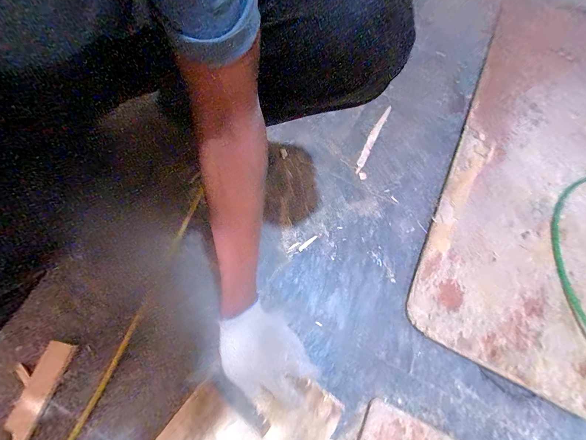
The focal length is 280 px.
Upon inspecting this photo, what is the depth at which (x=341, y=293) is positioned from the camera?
0.536 metres

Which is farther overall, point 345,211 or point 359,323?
point 345,211

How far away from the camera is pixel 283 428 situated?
1.381 ft

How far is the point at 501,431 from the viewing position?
1.500ft

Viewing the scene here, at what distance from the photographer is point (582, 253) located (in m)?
0.628

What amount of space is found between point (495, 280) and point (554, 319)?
0.383ft

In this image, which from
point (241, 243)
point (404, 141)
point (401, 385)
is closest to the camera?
point (241, 243)

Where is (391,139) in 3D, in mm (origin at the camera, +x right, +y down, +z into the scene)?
(248, -201, 706)

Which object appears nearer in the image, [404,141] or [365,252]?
[365,252]

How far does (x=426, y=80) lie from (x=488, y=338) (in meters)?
0.697

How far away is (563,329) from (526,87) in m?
0.764

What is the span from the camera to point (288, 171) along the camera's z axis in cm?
63.8

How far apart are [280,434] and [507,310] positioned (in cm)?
44.6

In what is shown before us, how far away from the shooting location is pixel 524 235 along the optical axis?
570 millimetres

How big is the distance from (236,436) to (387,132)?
2.296 feet

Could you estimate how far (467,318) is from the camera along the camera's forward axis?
0.506 metres

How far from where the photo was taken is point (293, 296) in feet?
1.740

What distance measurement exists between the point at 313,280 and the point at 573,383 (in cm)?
46.6

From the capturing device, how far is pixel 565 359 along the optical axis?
483 mm

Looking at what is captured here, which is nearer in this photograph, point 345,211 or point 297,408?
point 297,408

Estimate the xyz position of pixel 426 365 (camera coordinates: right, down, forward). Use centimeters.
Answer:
(23.3, 25.3, 48.9)

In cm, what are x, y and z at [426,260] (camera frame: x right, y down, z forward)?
(26.2, 7.9, 55.0)

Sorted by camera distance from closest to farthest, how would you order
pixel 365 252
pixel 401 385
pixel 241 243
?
pixel 241 243
pixel 401 385
pixel 365 252
